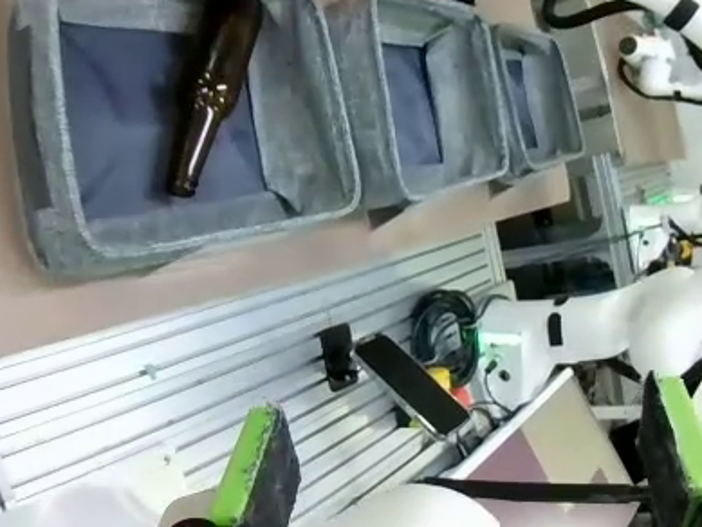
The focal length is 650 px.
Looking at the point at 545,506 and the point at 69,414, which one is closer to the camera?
the point at 69,414

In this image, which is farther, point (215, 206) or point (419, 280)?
point (419, 280)

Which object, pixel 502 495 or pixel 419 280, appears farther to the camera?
pixel 419 280

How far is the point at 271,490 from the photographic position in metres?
0.13

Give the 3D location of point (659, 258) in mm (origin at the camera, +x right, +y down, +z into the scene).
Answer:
(1064, -8, 2088)

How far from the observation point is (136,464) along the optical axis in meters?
0.62

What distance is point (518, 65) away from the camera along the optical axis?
42.95 inches

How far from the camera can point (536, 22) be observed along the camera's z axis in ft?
4.09

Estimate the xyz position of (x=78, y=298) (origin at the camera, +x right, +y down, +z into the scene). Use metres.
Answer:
(-0.202, 0.027, 0.456)

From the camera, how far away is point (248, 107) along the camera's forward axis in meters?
0.60

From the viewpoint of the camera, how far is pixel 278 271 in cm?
62.3

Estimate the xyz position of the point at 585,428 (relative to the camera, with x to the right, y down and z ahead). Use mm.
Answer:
(489, 348, 1280)

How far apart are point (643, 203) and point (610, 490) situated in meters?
1.87

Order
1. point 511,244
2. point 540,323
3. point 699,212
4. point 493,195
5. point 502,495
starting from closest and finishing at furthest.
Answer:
point 502,495 → point 493,195 → point 540,323 → point 699,212 → point 511,244

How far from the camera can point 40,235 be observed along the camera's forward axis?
417 mm

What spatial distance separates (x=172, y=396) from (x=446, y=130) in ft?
1.61

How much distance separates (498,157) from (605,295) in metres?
0.35

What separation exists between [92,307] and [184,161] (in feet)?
0.44

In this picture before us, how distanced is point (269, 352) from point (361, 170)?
27.2 centimetres

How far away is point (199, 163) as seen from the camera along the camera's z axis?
50.4 centimetres

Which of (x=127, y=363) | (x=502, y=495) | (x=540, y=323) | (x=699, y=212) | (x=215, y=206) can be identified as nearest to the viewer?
(x=215, y=206)

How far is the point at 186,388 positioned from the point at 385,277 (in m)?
0.39

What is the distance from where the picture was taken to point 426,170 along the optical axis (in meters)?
0.83
